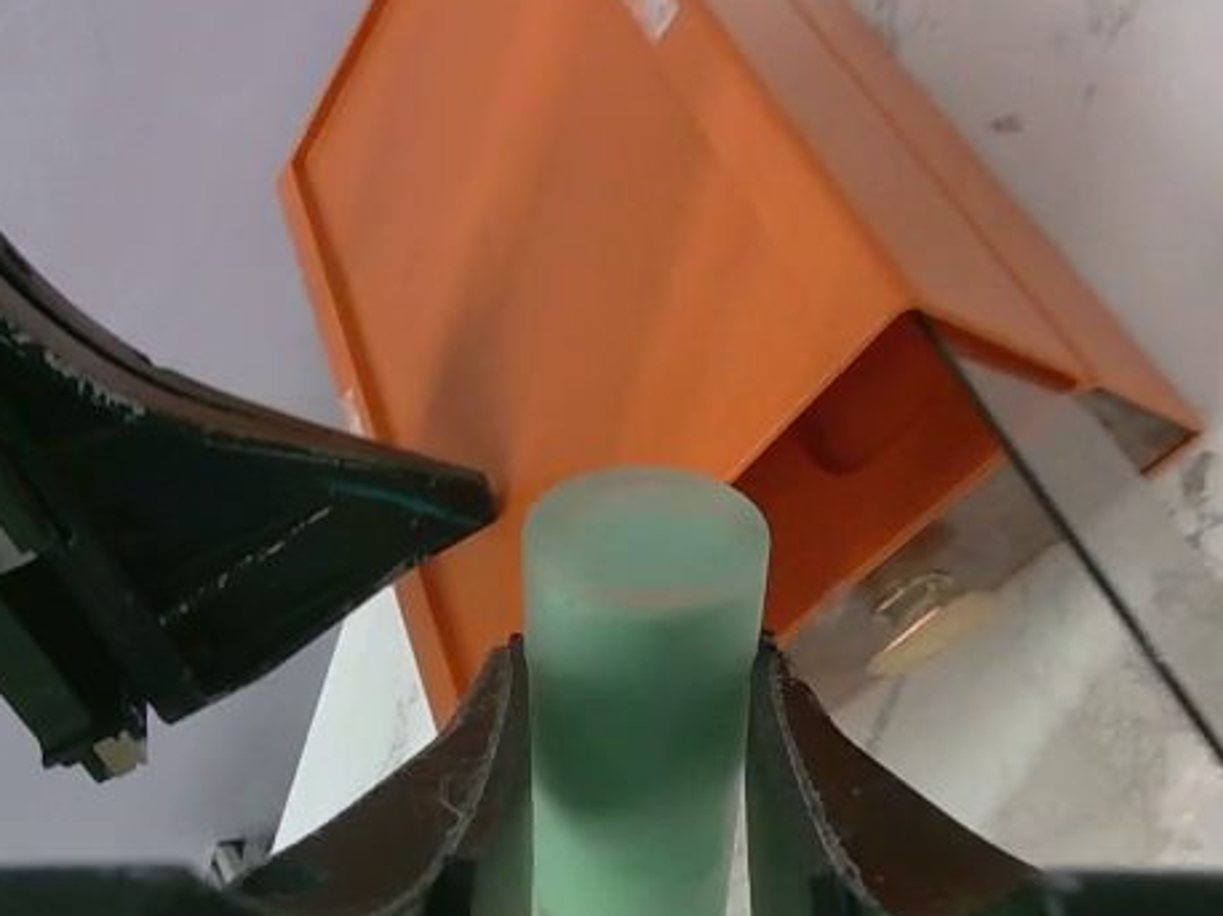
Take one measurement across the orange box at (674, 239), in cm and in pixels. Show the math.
Physical span: about 20.1 cm
Endpoints: (327, 342), (970, 152)
Span in pixels = sqrt((970 - 327)^2 + (342 - 152)^2) = 670 px
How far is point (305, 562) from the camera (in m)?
0.231
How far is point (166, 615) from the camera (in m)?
0.217
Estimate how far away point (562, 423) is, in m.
0.245
